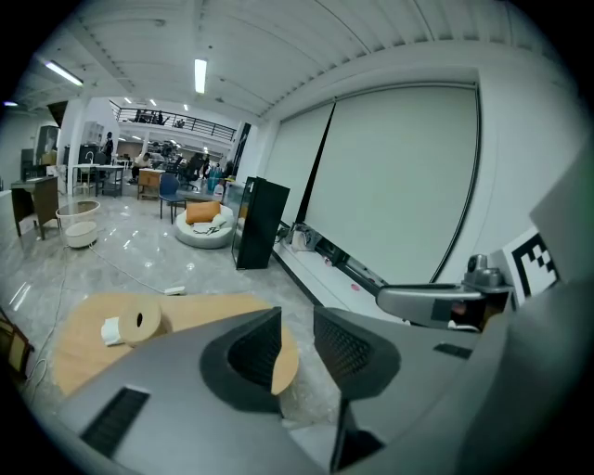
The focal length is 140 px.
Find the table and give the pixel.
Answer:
(83, 353)

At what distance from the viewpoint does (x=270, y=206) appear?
1424 mm

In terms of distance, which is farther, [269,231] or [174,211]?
[174,211]

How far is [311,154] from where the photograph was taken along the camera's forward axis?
6.158 ft

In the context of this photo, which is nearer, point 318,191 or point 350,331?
point 350,331

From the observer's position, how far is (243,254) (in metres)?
1.50

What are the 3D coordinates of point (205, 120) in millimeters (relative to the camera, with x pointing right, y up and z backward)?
(-4045, 5279, -4439)

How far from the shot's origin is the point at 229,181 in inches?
172.28

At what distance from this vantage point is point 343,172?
144.9 cm

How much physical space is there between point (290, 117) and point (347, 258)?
10.213ft

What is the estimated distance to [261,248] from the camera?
158.8 cm

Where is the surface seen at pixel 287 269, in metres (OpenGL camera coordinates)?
(-0.125, -0.410, -1.819)

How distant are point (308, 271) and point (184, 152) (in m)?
7.67

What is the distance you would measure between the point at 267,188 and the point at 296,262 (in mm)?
895

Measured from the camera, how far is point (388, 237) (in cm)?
106.1

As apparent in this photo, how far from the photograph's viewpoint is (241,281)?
1387mm

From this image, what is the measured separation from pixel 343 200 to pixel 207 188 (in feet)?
16.57

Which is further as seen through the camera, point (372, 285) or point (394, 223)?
point (372, 285)
